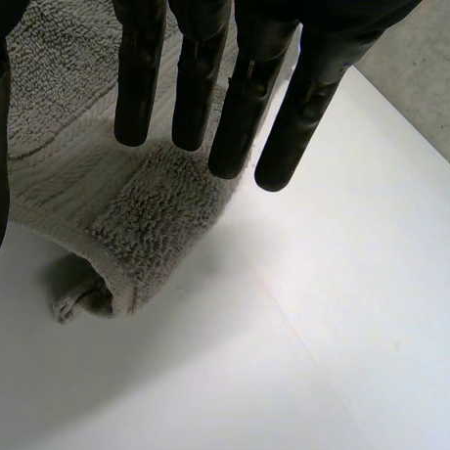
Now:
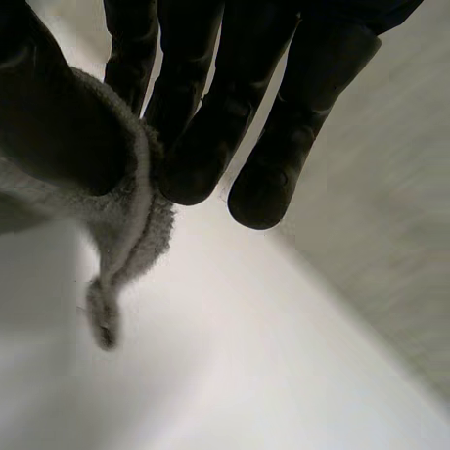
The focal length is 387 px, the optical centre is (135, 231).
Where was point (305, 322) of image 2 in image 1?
out of view
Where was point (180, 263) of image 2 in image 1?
[353, 170]
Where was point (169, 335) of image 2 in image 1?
[346, 240]
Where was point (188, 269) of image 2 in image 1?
[362, 177]
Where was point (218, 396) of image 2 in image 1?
[401, 312]
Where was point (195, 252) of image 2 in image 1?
[368, 161]
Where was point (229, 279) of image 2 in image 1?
[407, 195]
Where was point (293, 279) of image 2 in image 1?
out of view
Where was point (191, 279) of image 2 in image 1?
[366, 188]
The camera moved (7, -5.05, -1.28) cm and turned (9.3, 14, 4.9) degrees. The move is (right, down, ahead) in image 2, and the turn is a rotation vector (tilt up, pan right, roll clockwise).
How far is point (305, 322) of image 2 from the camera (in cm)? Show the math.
In image 1: out of view, so can't triangulate
Depth by eye ≈ 53.6 cm
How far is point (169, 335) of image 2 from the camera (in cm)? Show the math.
In image 1: (346, 240)
Lens distortion: small
With the camera's turn undone = (346, 240) rotated by (-9.3, -14, -4.9) degrees = (240, 287)
Parallax in x = 240 - 169 = 71 px
Pixels from centre = 240 - 135 = 105 px
Depth = (focal length × move right - pixels from centre × move ahead) / parallax = (387 × 7 - 105 × (-1.28)) / 71 = (2709 - (-134.4)) / 71 = 2843.4 / 71 = 40.0 cm
